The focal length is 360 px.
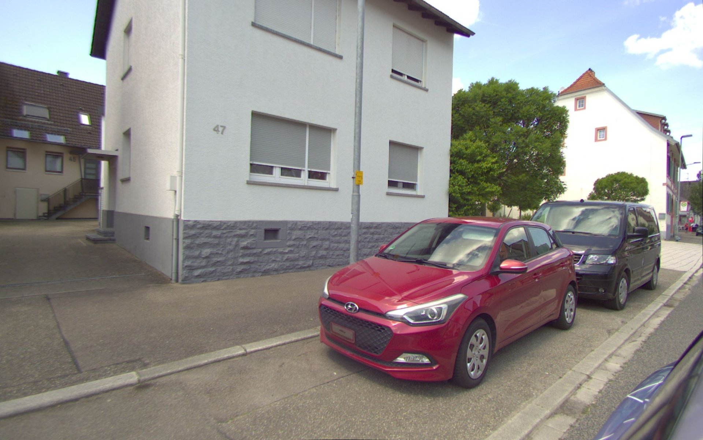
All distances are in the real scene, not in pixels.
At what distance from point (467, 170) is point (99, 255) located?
1060cm

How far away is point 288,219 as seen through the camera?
7.79 metres

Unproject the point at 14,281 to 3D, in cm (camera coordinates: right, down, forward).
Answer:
(-563, 106, 617)

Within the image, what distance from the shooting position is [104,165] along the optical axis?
13.0 m

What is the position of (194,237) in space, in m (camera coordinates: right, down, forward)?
(-2.76, 0.38, 6.58)

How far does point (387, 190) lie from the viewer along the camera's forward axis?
9736mm

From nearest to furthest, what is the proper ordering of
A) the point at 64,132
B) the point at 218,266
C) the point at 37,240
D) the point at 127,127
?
the point at 218,266 < the point at 127,127 < the point at 37,240 < the point at 64,132

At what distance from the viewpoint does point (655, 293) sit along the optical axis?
7580mm

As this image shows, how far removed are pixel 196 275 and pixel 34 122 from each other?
23260 mm

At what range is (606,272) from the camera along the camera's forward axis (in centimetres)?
584

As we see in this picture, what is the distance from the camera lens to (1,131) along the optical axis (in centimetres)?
2006

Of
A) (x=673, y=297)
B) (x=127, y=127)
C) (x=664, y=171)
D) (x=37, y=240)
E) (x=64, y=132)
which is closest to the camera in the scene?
(x=673, y=297)

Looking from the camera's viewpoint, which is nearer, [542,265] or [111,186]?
[542,265]

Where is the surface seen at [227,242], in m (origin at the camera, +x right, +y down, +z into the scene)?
(-2.28, 0.48, 6.97)

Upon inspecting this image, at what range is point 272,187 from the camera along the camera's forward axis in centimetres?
758

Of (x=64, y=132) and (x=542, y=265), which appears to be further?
(x=64, y=132)

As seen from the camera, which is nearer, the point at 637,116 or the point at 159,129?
the point at 159,129

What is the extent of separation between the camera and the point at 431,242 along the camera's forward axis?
17.6 ft

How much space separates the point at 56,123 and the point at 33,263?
2017 centimetres

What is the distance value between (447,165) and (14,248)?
12500 mm

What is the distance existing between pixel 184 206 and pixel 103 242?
6.31m

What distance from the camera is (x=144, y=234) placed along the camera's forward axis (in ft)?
27.6

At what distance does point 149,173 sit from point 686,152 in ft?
145
